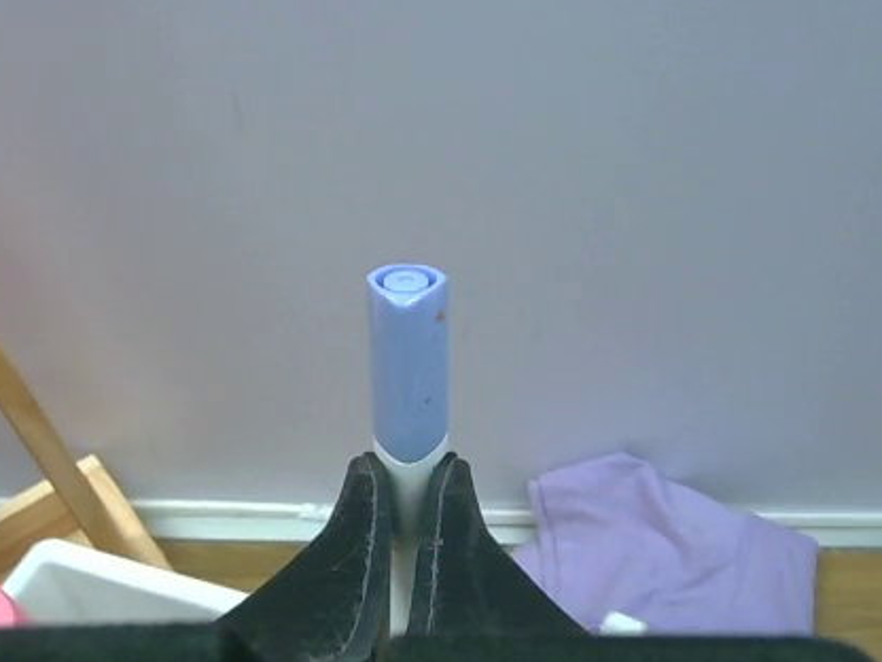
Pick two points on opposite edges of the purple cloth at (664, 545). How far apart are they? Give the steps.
Physical span ≈ 18.7 cm
Endpoints: (536, 537), (815, 556)
Span in pixels = √((815 - 536)² + (556 - 537)²) = 280 px
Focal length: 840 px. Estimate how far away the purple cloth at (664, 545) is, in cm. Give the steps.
Depth = focal length × physical span / span in pixels = 840 × 18.7 / 280 = 56.1 cm
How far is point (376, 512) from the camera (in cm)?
11.8
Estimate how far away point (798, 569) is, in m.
0.543
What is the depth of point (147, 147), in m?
0.456
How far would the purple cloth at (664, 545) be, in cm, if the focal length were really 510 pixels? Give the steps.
Depth = focal length × physical span / span in pixels = 510 × 18.7 / 280 = 34.1 cm
